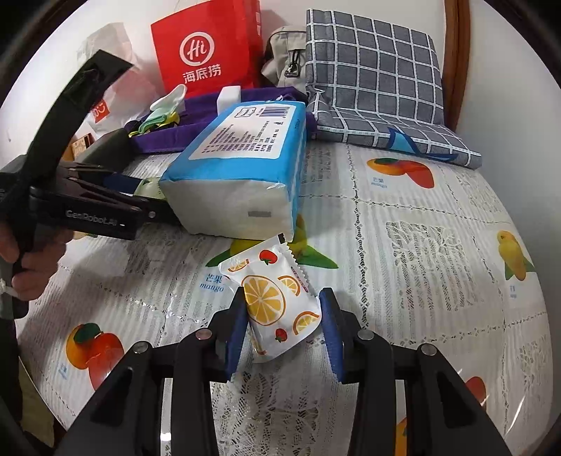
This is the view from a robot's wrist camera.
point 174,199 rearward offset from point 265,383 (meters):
0.039
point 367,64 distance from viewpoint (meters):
0.260
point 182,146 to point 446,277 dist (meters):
0.336
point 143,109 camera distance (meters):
0.377
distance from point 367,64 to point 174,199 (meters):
0.372
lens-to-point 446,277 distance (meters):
0.125
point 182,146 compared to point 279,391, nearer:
point 279,391
